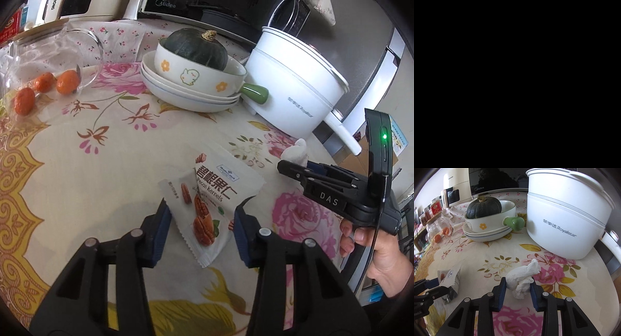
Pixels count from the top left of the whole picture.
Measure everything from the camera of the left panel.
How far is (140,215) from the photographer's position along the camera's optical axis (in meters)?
0.116

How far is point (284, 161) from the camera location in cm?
18.6

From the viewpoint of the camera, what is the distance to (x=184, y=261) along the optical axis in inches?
4.15

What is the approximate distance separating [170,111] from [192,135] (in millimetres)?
52

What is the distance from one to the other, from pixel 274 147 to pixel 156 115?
193mm

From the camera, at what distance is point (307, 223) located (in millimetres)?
169

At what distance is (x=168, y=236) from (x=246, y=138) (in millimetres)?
177

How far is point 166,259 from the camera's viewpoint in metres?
0.101

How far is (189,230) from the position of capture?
11.3 centimetres

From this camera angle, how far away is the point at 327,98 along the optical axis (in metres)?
0.200

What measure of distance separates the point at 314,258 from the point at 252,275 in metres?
0.082

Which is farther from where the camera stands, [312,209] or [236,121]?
[236,121]

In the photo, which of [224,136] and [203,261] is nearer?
[203,261]

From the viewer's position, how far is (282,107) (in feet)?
0.796

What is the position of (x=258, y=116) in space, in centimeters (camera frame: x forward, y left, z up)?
(30.1, -12.1, 9.4)

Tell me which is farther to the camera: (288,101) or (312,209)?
(288,101)

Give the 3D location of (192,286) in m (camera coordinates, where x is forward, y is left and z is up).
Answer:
(0.094, 0.005, -0.094)

